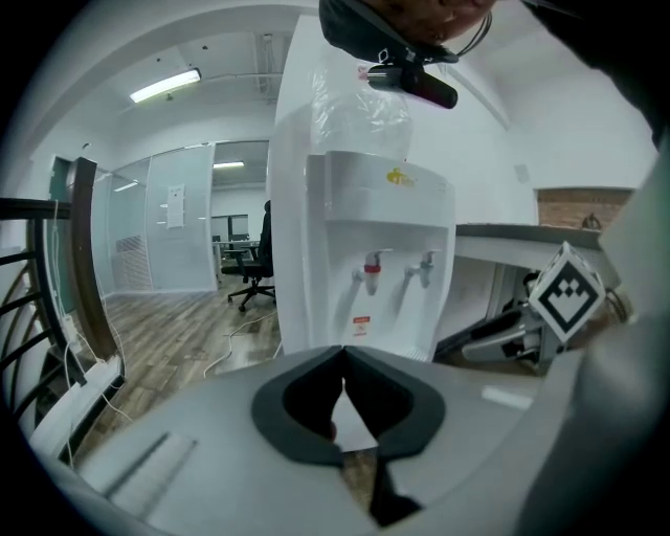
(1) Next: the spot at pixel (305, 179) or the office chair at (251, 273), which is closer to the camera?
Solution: The spot at pixel (305, 179)
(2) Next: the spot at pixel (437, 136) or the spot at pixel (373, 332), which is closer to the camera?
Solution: The spot at pixel (373, 332)
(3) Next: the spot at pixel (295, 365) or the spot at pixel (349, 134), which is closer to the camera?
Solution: The spot at pixel (295, 365)
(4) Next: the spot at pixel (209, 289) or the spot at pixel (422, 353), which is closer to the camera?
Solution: The spot at pixel (422, 353)
